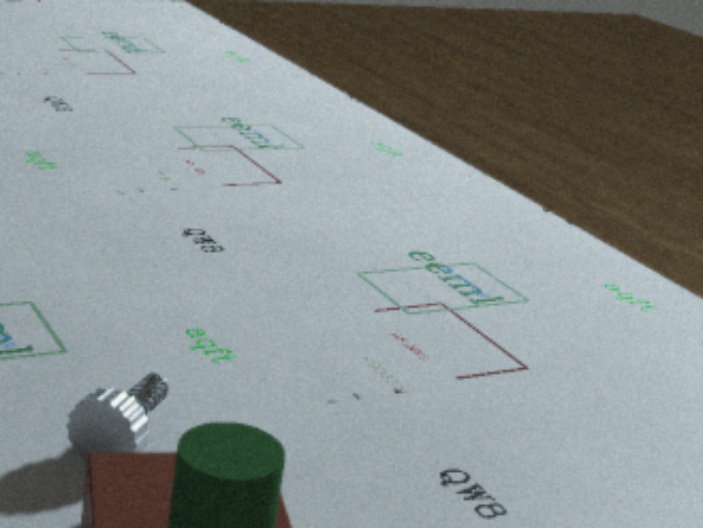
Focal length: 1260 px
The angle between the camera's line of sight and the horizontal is 22 deg.
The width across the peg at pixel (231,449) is 2.1 cm.
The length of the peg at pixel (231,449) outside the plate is 2.6 cm.
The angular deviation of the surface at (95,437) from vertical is 0 deg.
